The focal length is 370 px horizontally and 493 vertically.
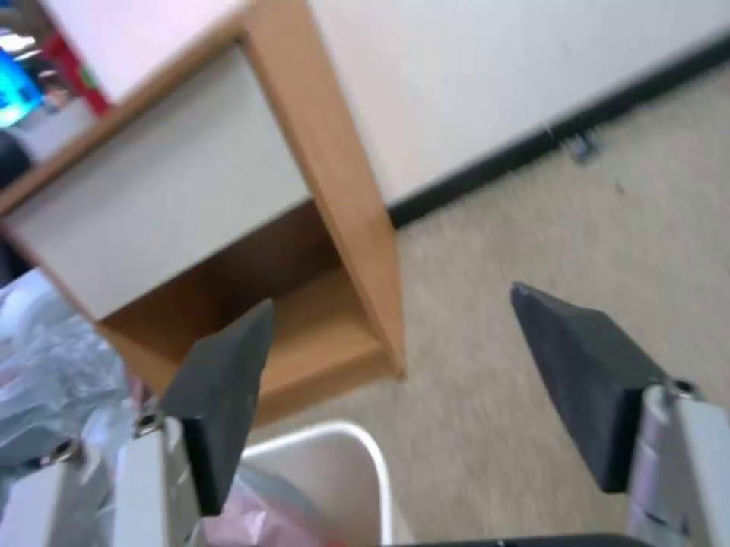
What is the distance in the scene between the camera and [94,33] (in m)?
0.670

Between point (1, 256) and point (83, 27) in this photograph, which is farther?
point (1, 256)

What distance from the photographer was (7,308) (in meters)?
1.153

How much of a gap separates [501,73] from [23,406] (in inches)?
42.74

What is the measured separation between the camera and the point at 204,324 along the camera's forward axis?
760 mm

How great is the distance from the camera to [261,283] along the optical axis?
0.863 m

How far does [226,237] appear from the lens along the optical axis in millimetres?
487

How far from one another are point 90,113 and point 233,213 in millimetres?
774

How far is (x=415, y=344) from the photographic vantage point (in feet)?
2.110

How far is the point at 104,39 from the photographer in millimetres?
676

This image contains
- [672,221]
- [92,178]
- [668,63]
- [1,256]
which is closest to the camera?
[92,178]

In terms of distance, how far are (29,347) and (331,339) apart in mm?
965

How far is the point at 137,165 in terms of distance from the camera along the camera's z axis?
0.431m

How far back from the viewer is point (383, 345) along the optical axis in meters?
0.586

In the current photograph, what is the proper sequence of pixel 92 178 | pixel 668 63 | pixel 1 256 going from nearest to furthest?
pixel 92 178, pixel 668 63, pixel 1 256

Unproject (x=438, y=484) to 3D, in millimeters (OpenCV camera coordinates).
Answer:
(97, 210, 486)

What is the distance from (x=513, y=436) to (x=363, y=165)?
0.451 m

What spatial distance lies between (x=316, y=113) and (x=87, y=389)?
0.671 meters

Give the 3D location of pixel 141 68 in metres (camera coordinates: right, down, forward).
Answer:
(-0.429, -0.294, 0.698)

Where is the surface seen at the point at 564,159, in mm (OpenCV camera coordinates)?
(410, -177, 755)

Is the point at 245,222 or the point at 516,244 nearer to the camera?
the point at 245,222

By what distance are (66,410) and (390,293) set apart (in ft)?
2.263

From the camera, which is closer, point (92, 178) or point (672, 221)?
point (92, 178)
